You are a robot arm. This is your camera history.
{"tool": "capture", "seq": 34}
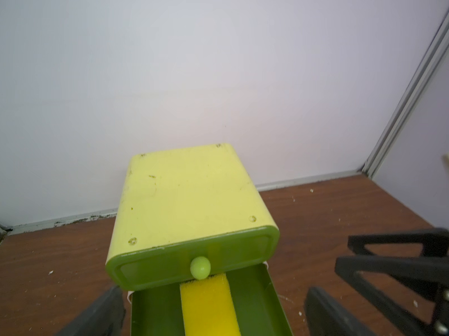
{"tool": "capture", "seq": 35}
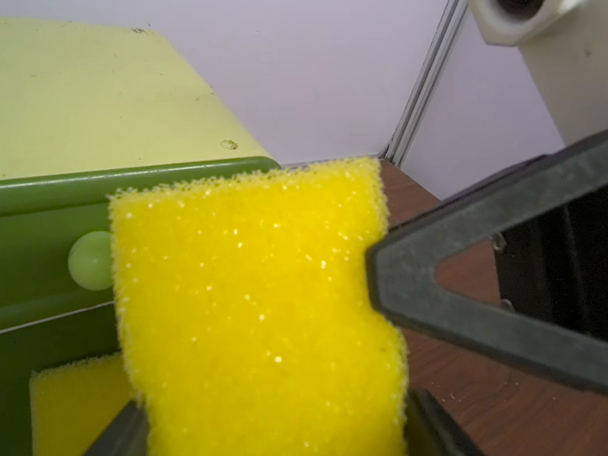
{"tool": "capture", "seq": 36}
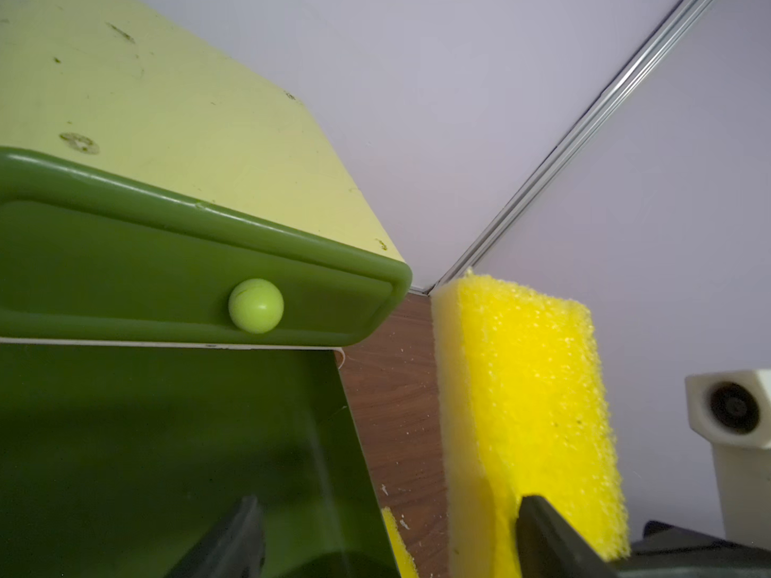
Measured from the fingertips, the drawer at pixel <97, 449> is 9.3 in away.
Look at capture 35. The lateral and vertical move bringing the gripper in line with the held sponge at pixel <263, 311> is 0.1 in left and 1.2 in up.
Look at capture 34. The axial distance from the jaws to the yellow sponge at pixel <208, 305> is 3.6 in.
